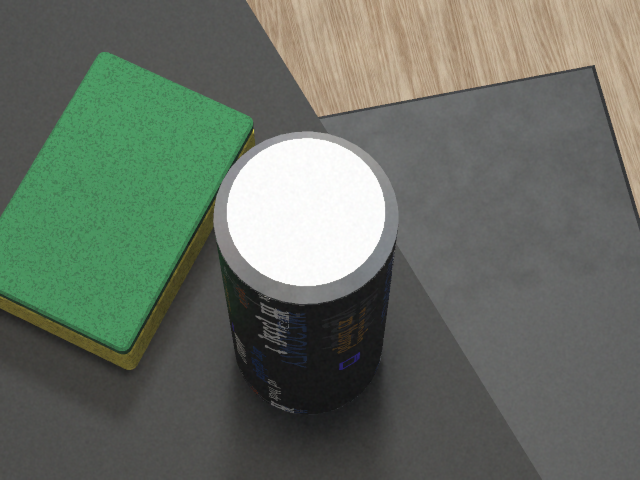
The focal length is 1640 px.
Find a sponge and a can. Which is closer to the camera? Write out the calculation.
Sponge: pixel (117, 208), depth ≈ 58.1 cm
Can: pixel (307, 268), depth ≈ 46.0 cm
Depths: 46.0 < 58.1
Answer: can
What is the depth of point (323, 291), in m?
0.46
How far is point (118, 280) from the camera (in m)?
0.57
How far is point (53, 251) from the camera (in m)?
0.58
